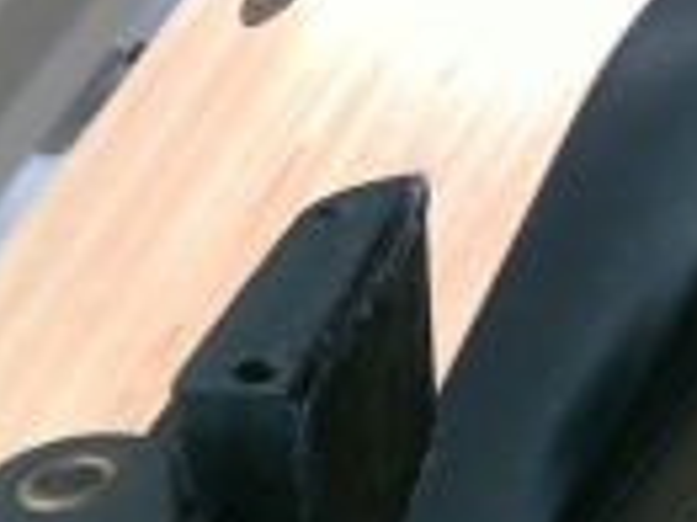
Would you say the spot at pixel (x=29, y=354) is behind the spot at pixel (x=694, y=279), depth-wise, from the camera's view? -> Yes.
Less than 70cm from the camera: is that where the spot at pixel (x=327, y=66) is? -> Yes.
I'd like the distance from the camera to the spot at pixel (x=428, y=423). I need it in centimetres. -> 10.9cm, roughly.
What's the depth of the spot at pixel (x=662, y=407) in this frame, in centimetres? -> Close to 11.3cm.
